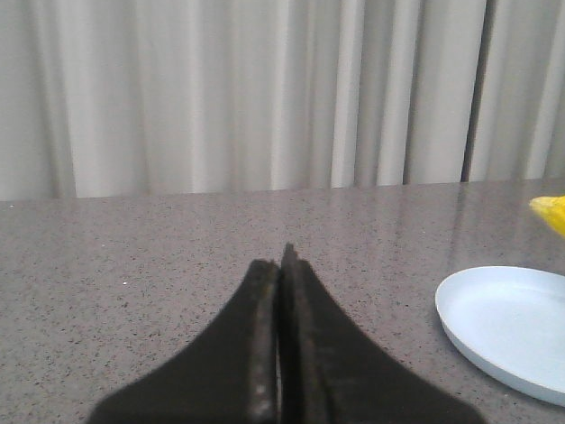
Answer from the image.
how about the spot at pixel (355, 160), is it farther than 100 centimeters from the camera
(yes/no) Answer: No.
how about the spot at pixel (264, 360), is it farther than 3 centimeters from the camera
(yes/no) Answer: Yes.
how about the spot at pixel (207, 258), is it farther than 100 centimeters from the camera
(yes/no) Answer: No.
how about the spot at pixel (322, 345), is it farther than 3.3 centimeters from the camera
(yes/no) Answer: Yes.
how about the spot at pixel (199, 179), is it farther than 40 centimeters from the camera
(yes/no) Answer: Yes.
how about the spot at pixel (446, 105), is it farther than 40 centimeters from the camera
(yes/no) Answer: Yes.
